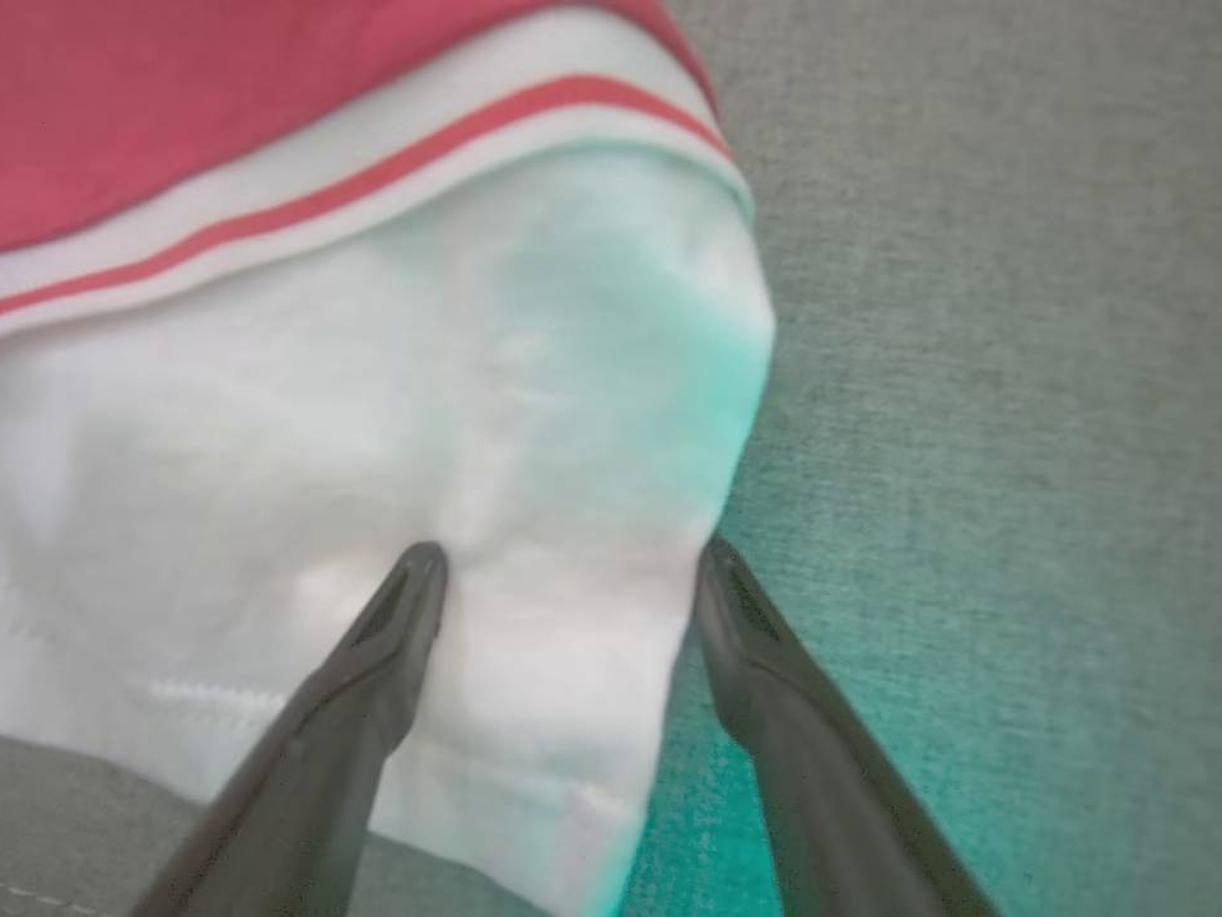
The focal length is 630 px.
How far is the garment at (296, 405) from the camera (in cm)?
10.1
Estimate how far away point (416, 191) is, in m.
0.094
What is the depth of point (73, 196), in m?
0.104
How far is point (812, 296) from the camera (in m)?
0.102
